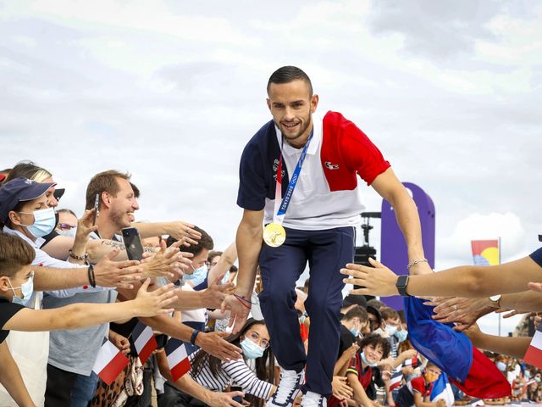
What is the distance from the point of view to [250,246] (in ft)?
18.3

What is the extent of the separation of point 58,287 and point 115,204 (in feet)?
4.94

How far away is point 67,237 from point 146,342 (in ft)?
3.74

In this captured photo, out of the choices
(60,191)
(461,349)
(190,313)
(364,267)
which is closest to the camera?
(364,267)

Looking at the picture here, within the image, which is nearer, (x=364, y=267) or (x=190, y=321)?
(x=364, y=267)

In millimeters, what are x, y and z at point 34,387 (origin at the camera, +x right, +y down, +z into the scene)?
(-1562, 1216, 5080)

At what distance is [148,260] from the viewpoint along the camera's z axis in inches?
192

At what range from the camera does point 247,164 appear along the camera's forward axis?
555 centimetres

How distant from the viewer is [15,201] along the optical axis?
5148 mm

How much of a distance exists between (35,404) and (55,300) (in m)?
0.80

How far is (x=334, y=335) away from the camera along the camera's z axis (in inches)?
202

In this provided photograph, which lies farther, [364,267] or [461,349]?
[461,349]

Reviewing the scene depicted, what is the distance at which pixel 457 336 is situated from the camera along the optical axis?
505cm

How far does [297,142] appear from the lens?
5.31 meters

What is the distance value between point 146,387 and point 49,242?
193 cm

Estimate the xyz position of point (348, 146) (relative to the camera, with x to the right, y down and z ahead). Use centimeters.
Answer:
(53, -39, 523)

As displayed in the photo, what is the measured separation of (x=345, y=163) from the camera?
17.3ft

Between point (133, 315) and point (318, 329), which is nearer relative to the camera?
point (133, 315)

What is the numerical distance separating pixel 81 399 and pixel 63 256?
1.08 m

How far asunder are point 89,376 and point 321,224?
6.88ft

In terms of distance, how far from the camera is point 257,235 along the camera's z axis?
5.60m

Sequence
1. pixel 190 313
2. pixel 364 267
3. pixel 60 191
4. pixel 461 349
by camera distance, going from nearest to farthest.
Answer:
pixel 364 267 → pixel 461 349 → pixel 60 191 → pixel 190 313

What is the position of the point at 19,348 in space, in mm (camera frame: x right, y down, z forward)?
(-1661, 961, 5093)
